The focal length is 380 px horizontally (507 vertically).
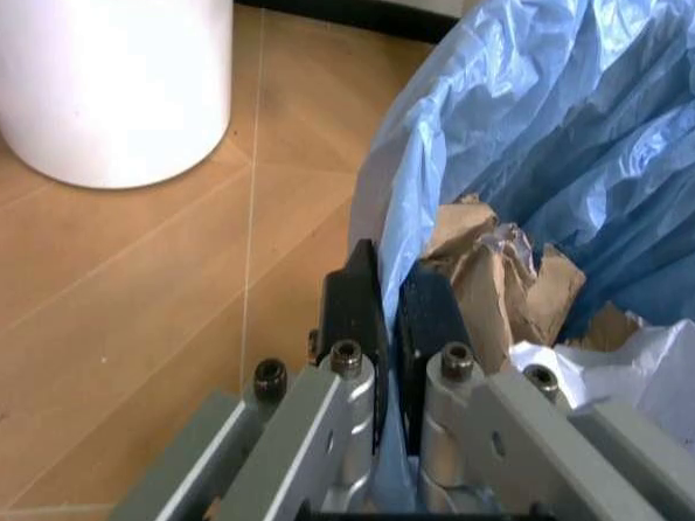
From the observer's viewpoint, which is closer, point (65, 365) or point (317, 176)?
point (65, 365)

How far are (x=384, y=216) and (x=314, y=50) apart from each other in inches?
32.35

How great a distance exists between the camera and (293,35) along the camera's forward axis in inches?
34.14

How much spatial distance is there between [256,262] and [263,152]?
183mm

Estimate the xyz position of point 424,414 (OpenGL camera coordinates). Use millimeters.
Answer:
(18, -27, -88)

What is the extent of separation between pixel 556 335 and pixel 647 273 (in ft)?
0.16

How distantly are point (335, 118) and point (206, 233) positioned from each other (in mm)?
326

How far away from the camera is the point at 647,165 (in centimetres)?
16.8

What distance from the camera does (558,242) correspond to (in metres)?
0.19

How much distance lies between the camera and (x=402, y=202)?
0.10m

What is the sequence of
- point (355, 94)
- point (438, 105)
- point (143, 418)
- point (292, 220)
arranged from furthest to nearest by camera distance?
point (355, 94)
point (292, 220)
point (143, 418)
point (438, 105)

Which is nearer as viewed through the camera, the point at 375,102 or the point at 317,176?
the point at 317,176

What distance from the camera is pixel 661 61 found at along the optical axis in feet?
0.50

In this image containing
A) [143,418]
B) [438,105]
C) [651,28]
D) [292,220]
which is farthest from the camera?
[292,220]

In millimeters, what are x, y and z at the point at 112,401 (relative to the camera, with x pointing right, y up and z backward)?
(-253, -114, -405)

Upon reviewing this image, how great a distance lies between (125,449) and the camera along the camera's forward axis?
386 millimetres

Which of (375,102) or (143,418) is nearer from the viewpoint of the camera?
(143,418)

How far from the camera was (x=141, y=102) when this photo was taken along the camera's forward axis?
0.48 m

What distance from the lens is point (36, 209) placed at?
1.630 ft

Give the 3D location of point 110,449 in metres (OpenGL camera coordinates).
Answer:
(-0.242, -0.145, -0.383)

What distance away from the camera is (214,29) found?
516mm

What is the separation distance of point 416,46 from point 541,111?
905 millimetres

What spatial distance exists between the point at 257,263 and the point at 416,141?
45.3cm
